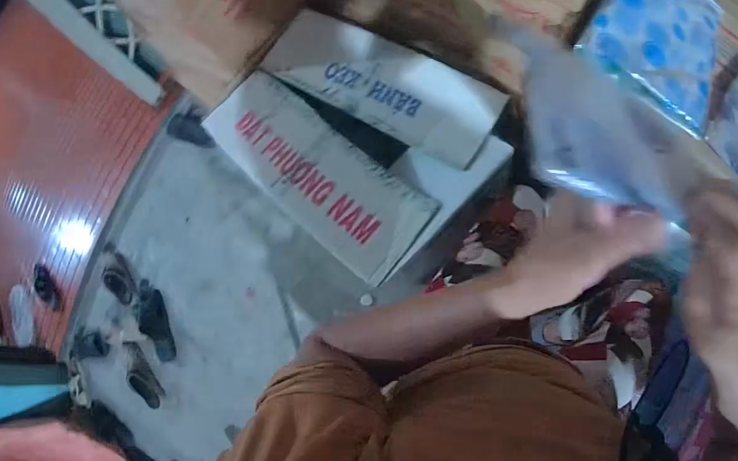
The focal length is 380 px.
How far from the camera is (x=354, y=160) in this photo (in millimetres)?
655

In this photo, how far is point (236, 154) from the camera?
0.679 metres

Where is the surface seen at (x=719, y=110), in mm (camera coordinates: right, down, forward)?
(474, -156, 336)

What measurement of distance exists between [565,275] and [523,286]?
0.031 m

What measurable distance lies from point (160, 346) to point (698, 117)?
147.9cm

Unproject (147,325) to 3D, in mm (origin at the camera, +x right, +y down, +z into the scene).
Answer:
(-771, 338, 1120)

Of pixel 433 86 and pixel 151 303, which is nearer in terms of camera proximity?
pixel 433 86

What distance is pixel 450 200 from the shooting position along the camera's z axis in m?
0.594

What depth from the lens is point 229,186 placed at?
1207 mm

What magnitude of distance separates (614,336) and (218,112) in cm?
83.1

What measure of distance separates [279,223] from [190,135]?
20.85 inches

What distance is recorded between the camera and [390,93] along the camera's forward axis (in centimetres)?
65.8

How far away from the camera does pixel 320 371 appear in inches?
9.76

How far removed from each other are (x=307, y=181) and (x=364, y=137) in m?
0.126

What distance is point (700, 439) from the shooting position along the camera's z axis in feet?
0.740

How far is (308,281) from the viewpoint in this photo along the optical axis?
1.073 m

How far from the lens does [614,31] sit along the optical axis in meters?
0.358

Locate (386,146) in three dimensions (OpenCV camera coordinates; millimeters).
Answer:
(30, -145, 655)

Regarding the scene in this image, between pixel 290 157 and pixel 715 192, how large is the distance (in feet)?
2.078
